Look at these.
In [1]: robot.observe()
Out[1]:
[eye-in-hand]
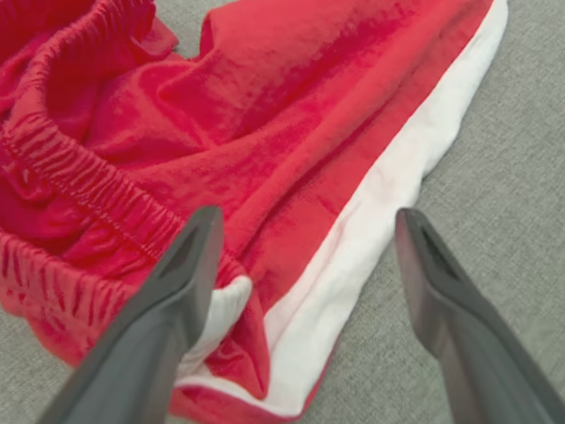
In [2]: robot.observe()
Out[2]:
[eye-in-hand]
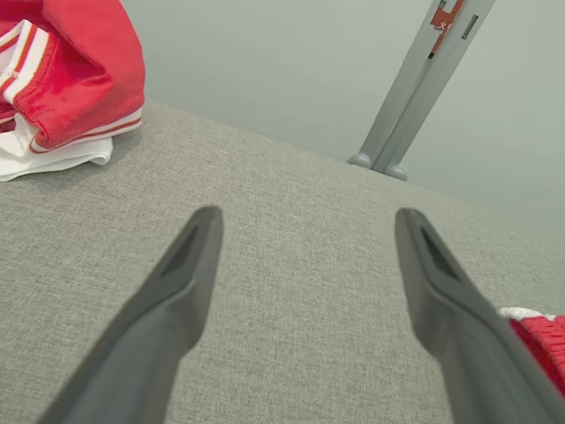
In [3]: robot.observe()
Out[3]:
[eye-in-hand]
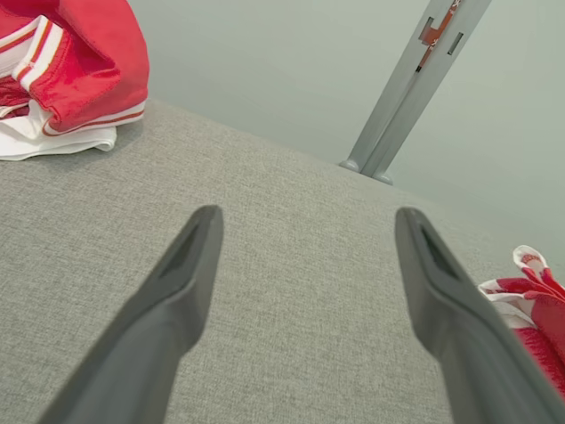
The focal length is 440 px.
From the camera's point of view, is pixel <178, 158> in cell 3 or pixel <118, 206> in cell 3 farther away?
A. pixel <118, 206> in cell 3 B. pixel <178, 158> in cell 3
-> B.
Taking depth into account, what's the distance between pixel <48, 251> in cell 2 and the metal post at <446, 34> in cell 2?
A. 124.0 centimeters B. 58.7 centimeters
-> B.
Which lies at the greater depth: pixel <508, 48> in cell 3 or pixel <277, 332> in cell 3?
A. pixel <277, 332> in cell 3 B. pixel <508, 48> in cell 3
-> B.
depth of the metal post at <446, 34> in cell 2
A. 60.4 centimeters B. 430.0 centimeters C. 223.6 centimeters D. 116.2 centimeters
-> A.
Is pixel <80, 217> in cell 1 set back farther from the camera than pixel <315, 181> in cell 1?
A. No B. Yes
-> A.
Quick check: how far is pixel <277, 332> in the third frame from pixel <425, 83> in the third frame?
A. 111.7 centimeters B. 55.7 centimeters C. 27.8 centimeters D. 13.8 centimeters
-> B.
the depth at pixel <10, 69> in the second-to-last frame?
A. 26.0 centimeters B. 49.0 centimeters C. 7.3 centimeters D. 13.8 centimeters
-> A.
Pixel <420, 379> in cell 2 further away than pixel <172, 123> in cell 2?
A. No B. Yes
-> A.
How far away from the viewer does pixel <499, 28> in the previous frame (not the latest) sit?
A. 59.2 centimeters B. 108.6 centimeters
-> A.
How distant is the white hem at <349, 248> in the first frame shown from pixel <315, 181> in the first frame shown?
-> 2.9 centimeters
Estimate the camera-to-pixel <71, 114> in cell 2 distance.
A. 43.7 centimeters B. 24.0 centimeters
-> B.
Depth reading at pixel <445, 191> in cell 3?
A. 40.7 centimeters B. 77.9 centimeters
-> B.
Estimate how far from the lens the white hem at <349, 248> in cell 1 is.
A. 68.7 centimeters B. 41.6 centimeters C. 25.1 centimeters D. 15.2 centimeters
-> D.
